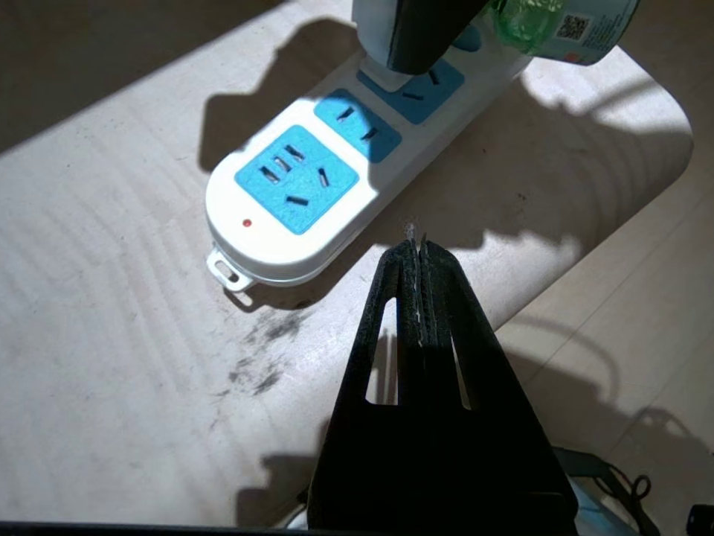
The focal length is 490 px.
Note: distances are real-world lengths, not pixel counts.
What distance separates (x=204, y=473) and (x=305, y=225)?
12.0cm

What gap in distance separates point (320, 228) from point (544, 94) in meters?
0.182

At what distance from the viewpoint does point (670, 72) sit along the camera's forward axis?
1.274 metres

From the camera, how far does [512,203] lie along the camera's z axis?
0.259m

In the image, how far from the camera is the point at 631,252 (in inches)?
43.70

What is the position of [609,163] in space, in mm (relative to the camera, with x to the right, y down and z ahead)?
(142, -59, 271)

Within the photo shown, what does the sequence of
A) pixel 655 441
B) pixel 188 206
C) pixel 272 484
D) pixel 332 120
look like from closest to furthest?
pixel 332 120, pixel 272 484, pixel 188 206, pixel 655 441

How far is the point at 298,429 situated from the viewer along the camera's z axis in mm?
218

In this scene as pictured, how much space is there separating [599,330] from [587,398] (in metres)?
0.152

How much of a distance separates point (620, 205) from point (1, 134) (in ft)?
1.107

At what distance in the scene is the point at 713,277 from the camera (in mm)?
1103

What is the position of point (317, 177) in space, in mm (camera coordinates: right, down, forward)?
(-15, -32, 176)

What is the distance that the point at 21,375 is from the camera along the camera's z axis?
0.219 m

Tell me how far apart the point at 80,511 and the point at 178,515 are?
1.56 inches

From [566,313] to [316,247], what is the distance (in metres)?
1.011

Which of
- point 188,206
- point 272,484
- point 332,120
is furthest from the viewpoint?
point 188,206

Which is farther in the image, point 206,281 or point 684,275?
point 684,275

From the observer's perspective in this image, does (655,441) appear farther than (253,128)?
Yes

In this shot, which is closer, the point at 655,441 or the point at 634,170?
the point at 634,170

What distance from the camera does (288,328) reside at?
0.230 m

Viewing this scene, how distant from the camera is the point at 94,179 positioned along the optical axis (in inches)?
10.04

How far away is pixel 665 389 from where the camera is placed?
1.018m

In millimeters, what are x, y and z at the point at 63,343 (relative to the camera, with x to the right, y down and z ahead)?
(-135, 35, 224)
